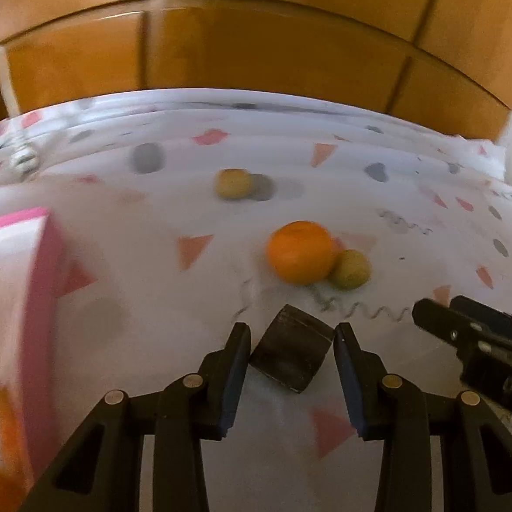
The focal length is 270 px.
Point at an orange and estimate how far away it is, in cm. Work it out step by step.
Location: (301, 250)
Edge pixels: (282, 226), (322, 279)
Size in the image = √((322 - 282)² + (279 - 226)²) = 66 px
True size ≈ 3.8 cm
Depth = focal length × true size / size in the image = 270 × 3.8 / 66 = 15.5 cm
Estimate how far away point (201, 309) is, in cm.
13.9
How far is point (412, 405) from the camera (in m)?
0.06
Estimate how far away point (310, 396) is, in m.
0.12
